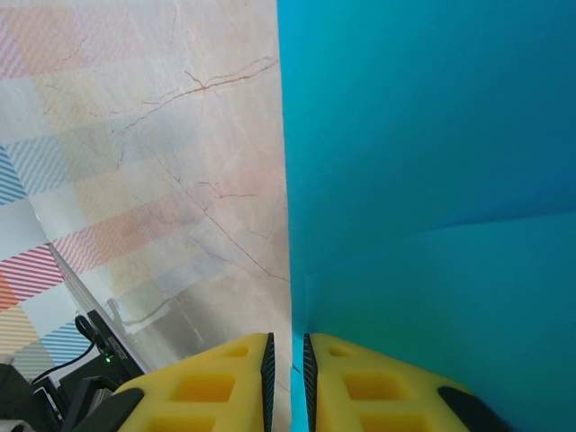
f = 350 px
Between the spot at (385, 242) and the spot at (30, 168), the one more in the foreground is the spot at (385, 242).
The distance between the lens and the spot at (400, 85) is 50 millimetres.
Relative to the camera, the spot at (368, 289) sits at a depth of 71 millimetres.
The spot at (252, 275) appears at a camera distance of 106 millimetres.
